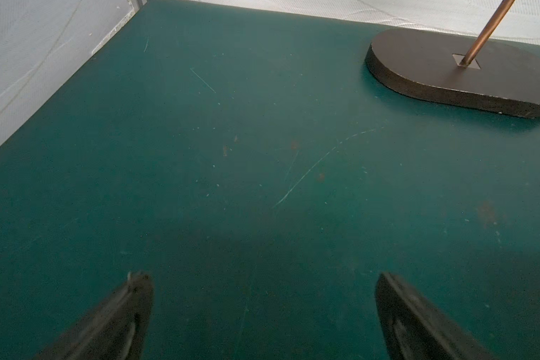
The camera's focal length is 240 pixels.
Which way should the end effector shift to line up with the brown metal stand seen at x=469, y=74, left or right? right
How far away from the viewer does the brown metal stand seen at x=469, y=74 sit (cm)? about 25.8 centimeters
